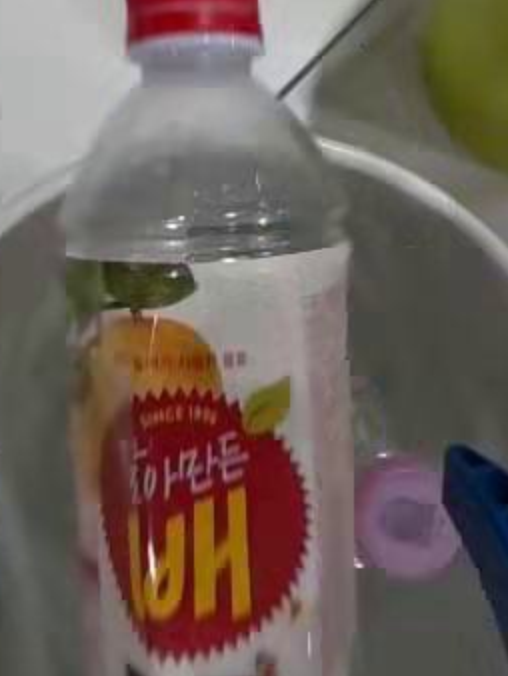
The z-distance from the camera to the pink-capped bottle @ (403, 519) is 23.1 cm.
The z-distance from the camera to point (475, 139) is 43.8 cm.
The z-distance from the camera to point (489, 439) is 27.8 cm.
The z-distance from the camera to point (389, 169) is 22.4 cm.
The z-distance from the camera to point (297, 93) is 45.0 cm.
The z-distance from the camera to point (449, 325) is 27.2 cm.
